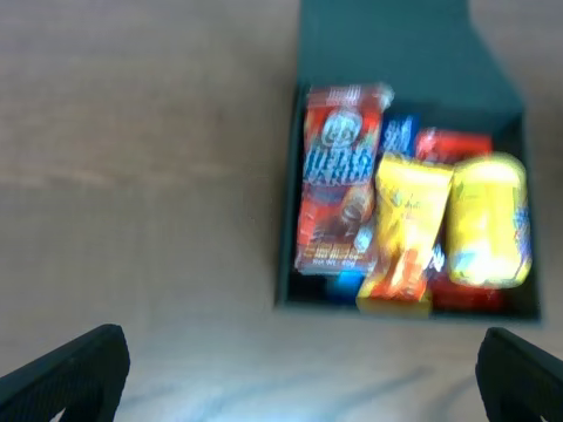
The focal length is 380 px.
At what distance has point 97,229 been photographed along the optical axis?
0.352 metres

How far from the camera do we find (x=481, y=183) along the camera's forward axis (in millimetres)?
286

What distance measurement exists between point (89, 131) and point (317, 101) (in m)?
0.226

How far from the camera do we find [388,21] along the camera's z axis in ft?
1.400

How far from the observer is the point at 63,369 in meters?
0.076

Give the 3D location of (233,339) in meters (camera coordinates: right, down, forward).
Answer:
(-0.041, 0.112, 0.332)

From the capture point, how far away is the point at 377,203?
28.8 cm

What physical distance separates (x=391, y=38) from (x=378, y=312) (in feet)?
1.013

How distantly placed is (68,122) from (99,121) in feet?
0.093

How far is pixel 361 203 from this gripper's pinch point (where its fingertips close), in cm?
19.5

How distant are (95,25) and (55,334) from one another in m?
0.311

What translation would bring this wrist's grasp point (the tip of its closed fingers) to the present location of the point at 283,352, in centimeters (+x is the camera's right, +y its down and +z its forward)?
(-0.2, 8.9, 23.6)

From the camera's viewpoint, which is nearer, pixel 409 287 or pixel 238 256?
pixel 409 287

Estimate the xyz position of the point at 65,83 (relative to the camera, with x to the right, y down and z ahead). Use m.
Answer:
(-0.215, -0.127, 0.388)

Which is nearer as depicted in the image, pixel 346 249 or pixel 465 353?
pixel 346 249

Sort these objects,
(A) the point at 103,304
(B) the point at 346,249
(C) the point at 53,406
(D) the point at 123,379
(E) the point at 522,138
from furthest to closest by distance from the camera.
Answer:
(A) the point at 103,304
(E) the point at 522,138
(B) the point at 346,249
(D) the point at 123,379
(C) the point at 53,406

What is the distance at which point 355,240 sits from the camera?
27.2 centimetres

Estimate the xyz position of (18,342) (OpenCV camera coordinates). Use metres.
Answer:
(-0.219, 0.110, 0.324)

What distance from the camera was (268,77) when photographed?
15.79 inches

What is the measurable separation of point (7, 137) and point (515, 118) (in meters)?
0.467

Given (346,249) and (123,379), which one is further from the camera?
(346,249)

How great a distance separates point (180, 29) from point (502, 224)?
1.204 feet

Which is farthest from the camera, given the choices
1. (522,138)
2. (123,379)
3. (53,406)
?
(522,138)

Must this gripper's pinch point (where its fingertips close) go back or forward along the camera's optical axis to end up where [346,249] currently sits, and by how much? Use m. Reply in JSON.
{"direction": "forward", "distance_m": 0.177}

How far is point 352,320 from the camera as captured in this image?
34.1cm

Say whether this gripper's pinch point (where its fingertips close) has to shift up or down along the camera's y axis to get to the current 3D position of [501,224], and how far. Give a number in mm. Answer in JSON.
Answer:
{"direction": "up", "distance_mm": 24}

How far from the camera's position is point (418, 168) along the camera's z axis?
0.292 m
